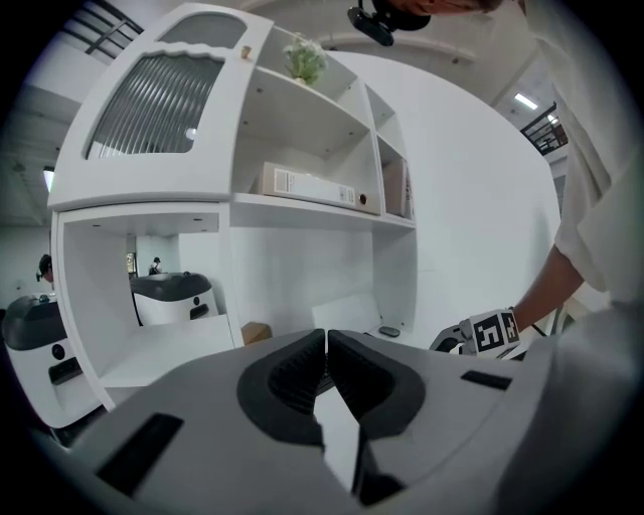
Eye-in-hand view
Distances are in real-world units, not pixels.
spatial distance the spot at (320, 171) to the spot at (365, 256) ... 52.1 cm
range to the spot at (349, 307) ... 68.2 cm
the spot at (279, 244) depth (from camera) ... 97.2 cm
